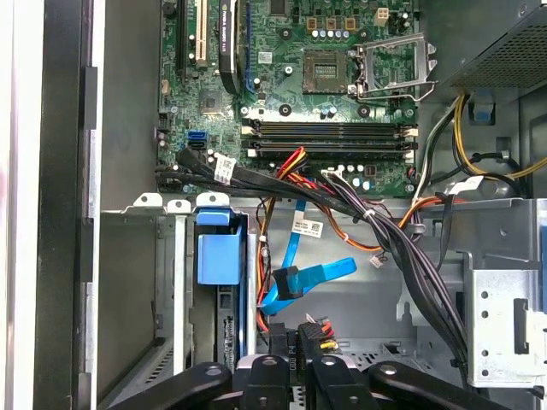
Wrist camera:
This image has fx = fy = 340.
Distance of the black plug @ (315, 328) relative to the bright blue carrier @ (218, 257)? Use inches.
2.4 inches
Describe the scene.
The view looks into an open metal computer case with a green motherboard at the top. Bundles of black and coloured cables run across the middle, near a blue plastic part and a bright blue cable. A black gripper reaches in from the bottom edge.
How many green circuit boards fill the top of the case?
There is one large green circuit board.
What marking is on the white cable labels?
Small dark printed text
